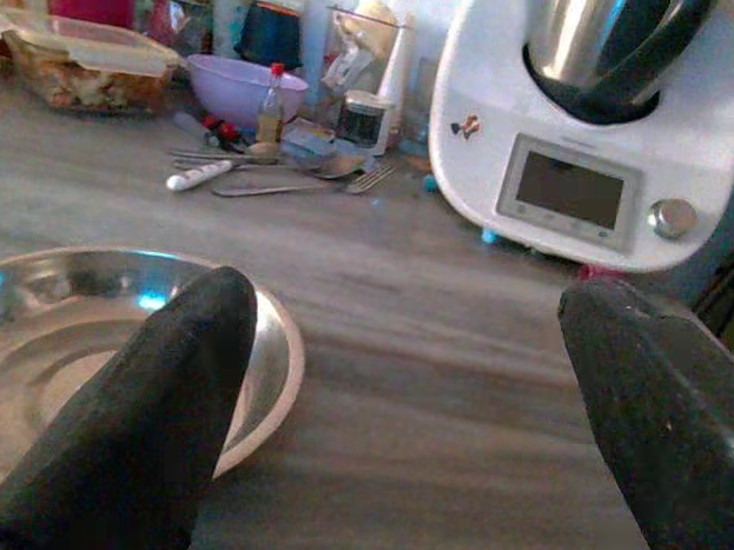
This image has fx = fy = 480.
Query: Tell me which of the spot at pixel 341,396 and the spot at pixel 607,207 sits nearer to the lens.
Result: The spot at pixel 341,396.
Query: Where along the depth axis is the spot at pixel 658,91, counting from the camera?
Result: About 454 mm.
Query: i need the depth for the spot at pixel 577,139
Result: About 442 mm.
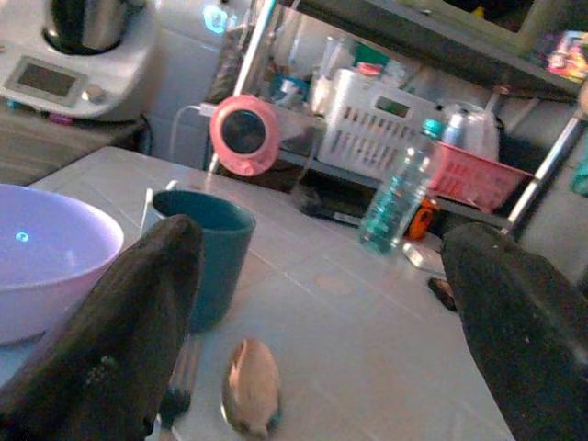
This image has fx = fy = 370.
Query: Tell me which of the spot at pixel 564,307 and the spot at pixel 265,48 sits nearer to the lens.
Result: The spot at pixel 564,307.
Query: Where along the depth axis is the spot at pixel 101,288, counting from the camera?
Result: About 64 mm.
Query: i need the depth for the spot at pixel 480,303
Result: About 82 mm.
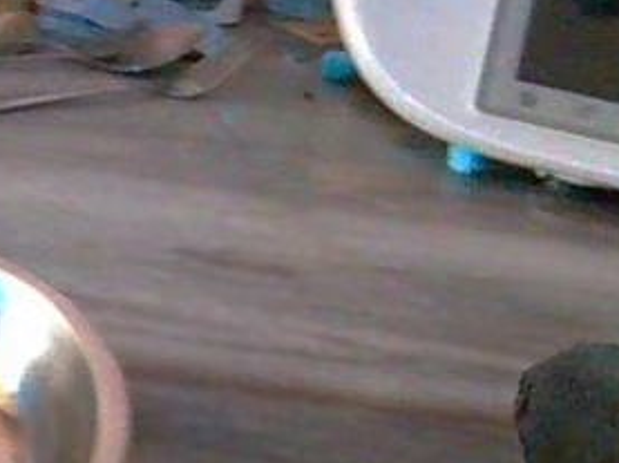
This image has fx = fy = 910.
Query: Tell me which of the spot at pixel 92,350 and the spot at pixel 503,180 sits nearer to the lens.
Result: The spot at pixel 92,350.
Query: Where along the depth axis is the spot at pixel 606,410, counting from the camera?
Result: About 90 mm.
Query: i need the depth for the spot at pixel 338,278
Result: About 319 mm.
